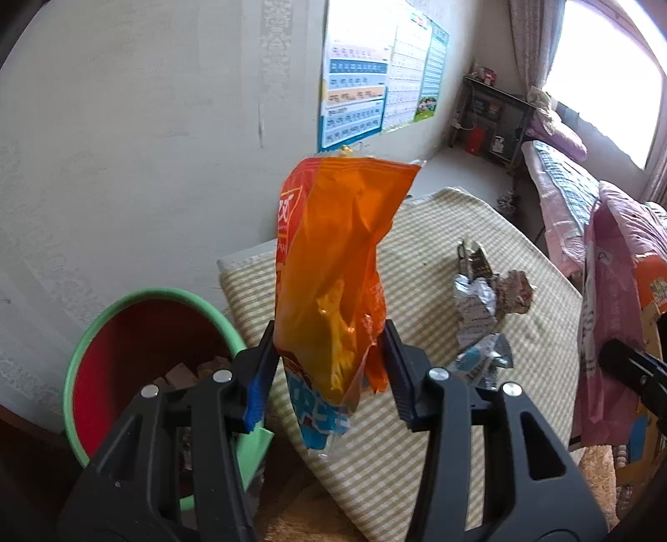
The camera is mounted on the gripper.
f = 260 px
Can you tell how far the spot at pixel (x=537, y=349) is from the camera in inches? 10.2 inches.
What's nearer the camera in this picture, the spot at pixel (x=239, y=447) or the spot at pixel (x=293, y=85)? The spot at pixel (x=239, y=447).
What depth does the camera see the spot at pixel (x=249, y=55) at in inches? 13.3 inches.
Farther one, the spot at pixel (x=462, y=69) or the spot at pixel (x=176, y=119)? The spot at pixel (x=462, y=69).
